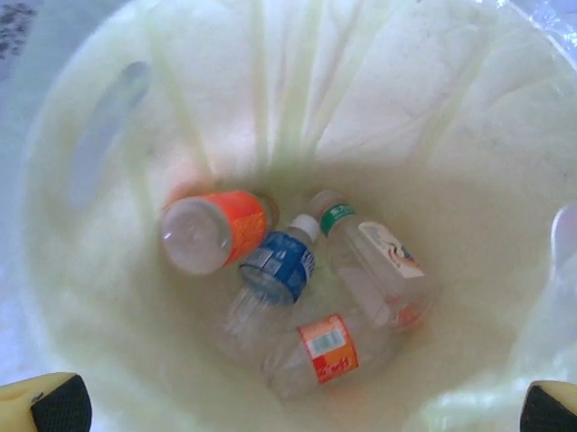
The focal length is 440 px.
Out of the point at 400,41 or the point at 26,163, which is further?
the point at 400,41

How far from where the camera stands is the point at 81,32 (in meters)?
0.212

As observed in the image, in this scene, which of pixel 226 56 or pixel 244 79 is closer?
pixel 226 56

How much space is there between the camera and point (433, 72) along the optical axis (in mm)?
268

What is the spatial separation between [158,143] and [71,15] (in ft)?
0.305

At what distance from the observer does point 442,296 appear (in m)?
0.353

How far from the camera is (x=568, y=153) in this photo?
212mm

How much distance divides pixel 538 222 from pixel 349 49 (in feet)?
0.517

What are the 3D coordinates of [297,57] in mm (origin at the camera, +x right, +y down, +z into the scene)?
(7, -106, 298)

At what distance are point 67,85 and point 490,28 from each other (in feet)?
0.694

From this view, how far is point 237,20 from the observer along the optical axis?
0.863 feet

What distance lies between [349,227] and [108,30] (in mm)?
268

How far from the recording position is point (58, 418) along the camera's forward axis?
3.29 inches

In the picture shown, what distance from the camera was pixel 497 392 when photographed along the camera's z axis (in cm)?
15.6

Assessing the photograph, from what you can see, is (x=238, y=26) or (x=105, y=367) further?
(x=238, y=26)

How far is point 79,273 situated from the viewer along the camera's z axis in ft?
0.671

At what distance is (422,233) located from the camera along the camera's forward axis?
15.16 inches

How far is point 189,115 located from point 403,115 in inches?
5.78

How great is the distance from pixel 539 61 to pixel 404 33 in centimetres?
8.2

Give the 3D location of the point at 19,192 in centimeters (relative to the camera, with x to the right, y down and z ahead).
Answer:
(-11.4, -1.0, 18.8)

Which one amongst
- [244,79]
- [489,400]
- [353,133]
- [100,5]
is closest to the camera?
[489,400]

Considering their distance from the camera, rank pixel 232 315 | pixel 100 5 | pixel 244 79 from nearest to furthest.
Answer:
pixel 100 5, pixel 244 79, pixel 232 315

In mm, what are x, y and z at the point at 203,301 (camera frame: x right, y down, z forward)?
(-82, 83, 425)
